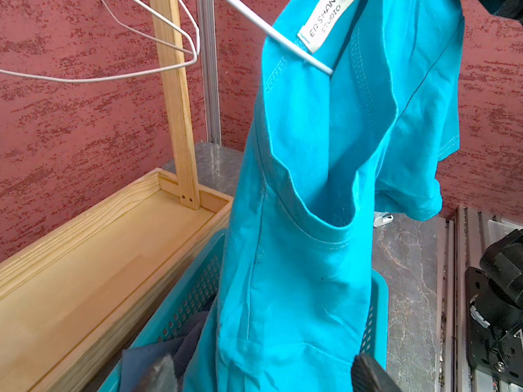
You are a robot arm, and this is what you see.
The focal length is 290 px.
Operator check: the hanging teal t-shirt located at (302,214) left or right of TCP?
Options: left | right
Answer: right
How much more must the gripper move forward for its fingers to be level with the hanging teal t-shirt located at (302,214)?
Options: 0.021m | 0.218m | 0.046m | 0.100m
Answer: 0.100m
